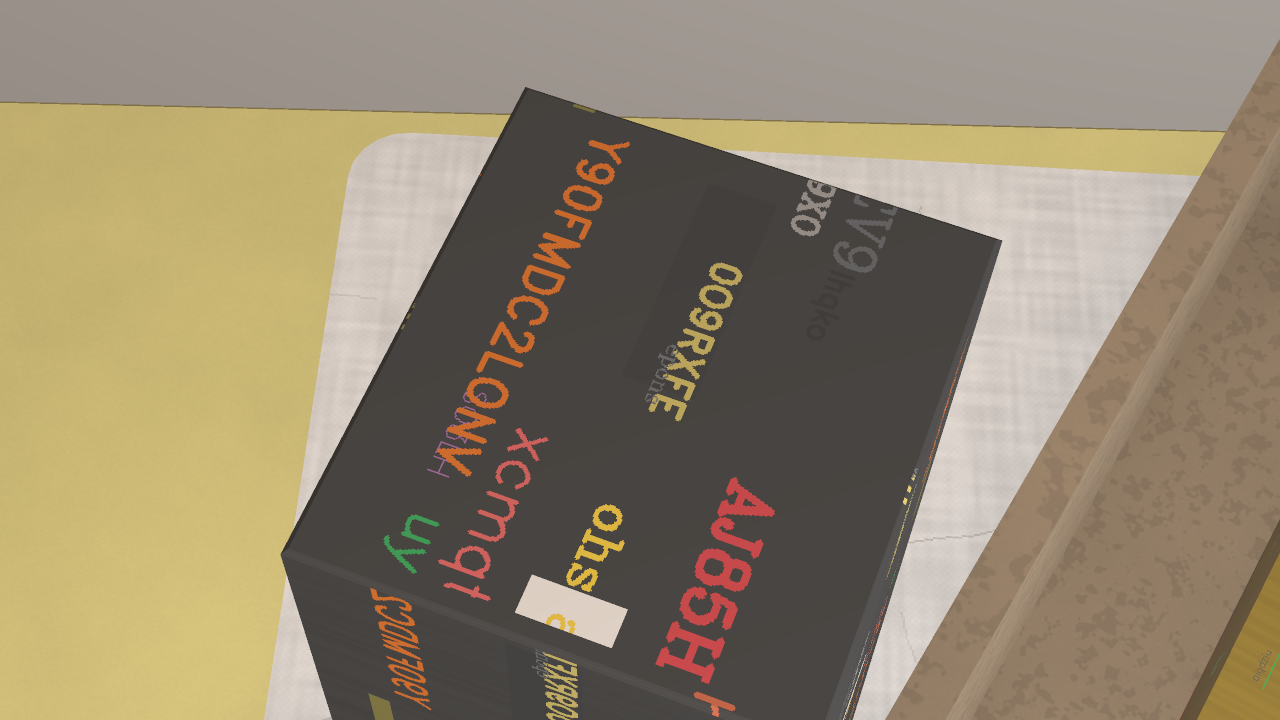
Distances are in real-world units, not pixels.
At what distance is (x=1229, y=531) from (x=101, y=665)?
0.865 ft

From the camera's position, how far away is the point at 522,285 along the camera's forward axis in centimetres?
26.9

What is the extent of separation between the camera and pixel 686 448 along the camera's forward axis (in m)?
0.257

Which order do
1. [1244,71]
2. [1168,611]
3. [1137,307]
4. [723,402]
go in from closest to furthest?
[723,402] < [1137,307] < [1168,611] < [1244,71]

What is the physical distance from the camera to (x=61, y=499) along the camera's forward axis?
48.2 centimetres

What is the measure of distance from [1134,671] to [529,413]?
24.7cm

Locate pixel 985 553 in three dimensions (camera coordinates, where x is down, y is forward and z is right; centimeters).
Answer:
(3.3, 34.7, 5.9)

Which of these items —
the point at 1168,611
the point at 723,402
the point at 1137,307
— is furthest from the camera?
the point at 1168,611

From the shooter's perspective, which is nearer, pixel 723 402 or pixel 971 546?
pixel 723 402

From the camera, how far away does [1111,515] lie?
1.580 ft

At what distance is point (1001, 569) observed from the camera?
34.5 centimetres

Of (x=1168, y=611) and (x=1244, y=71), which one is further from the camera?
(x=1244, y=71)

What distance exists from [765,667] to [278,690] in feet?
0.786

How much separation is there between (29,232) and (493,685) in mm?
303

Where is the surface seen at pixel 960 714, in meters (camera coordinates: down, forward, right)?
(0.066, 0.381, 0.060)

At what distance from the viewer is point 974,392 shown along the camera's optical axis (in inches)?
19.73

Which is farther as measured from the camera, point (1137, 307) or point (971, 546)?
point (971, 546)

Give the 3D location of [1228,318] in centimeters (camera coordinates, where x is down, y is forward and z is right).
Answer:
(-1.0, 51.0, 14.8)

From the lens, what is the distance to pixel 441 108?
2.990 feet

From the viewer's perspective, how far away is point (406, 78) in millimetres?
893

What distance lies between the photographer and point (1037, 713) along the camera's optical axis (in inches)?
17.96

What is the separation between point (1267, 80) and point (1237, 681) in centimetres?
12.3

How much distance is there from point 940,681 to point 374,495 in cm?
12.2
